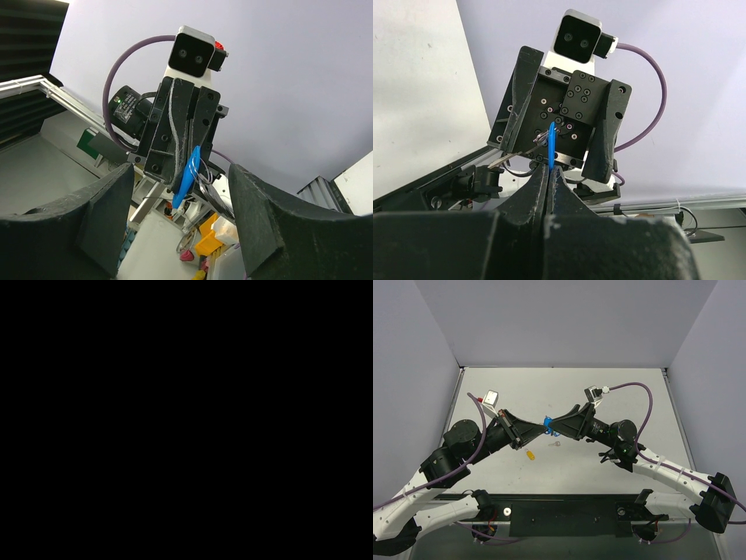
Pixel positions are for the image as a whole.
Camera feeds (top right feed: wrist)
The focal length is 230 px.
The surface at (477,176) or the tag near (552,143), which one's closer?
the tag near (552,143)
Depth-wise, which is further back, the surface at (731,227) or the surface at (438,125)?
the surface at (731,227)
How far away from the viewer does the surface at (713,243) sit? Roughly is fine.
118 inches
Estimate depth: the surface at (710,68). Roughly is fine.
26 inches
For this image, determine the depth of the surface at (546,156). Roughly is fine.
9 inches
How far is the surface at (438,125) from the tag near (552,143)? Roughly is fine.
21 inches
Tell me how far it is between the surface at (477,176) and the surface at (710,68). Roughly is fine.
28 inches
